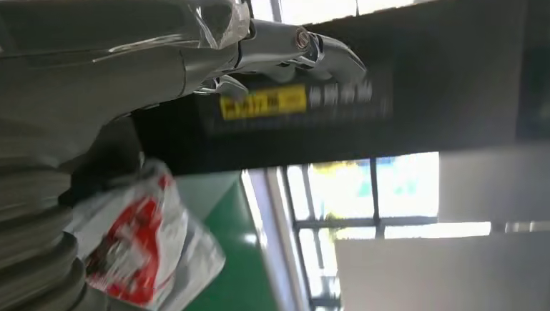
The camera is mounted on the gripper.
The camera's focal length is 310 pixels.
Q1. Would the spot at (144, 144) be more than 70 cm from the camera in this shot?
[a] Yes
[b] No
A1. [b] No

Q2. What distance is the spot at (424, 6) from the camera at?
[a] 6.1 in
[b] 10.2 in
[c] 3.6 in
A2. [b] 10.2 in

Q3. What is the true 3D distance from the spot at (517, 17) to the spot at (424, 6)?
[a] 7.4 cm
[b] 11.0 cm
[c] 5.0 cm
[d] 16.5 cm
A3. [a] 7.4 cm

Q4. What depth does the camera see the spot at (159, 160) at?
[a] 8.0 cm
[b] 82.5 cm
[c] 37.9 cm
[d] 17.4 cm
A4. [c] 37.9 cm

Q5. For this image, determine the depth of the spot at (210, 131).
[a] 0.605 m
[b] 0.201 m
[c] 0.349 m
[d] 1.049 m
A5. [c] 0.349 m

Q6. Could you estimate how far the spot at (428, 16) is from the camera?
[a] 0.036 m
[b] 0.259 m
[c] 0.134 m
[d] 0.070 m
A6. [b] 0.259 m

